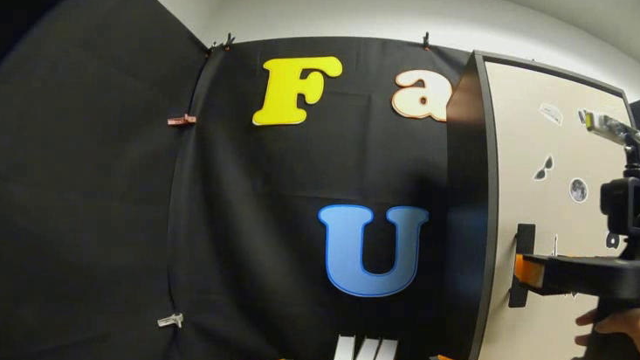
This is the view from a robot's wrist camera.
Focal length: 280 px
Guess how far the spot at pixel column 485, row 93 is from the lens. roughly 38.7 cm
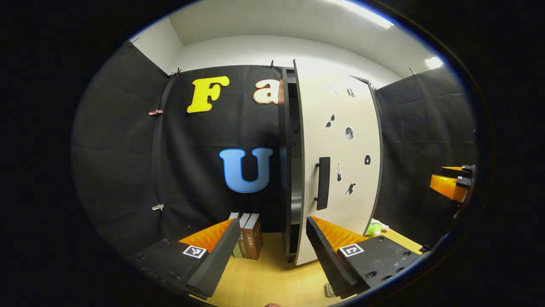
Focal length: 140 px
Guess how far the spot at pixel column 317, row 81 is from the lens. roughly 32.9 cm
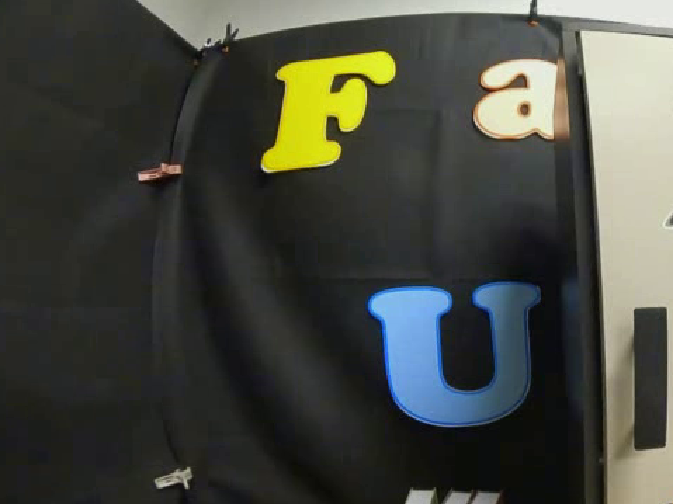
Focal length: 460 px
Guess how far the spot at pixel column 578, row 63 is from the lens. roughly 38.6 cm
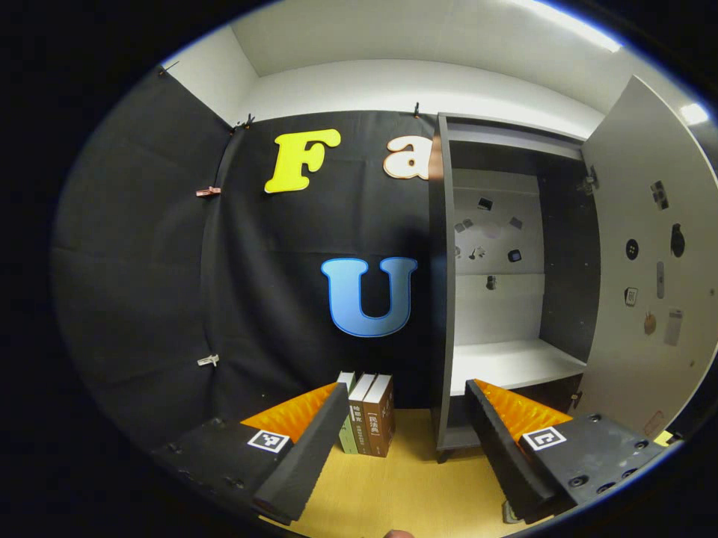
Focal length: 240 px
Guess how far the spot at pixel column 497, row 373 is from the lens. roughly 40.1 cm
